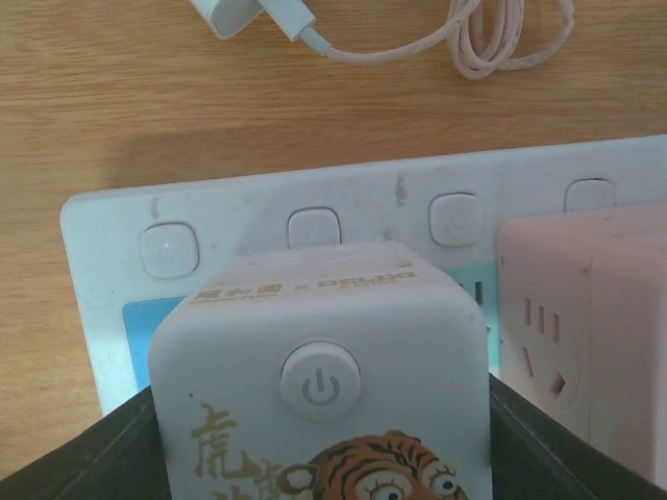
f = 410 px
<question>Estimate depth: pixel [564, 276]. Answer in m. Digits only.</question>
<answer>0.090</answer>
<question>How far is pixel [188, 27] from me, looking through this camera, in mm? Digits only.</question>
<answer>135</answer>
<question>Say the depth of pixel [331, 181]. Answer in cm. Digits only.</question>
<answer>11.7</answer>
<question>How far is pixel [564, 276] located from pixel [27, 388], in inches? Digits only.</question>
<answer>7.2</answer>
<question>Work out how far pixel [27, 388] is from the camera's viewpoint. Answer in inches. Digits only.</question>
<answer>6.0</answer>
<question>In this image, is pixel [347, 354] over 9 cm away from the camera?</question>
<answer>no</answer>
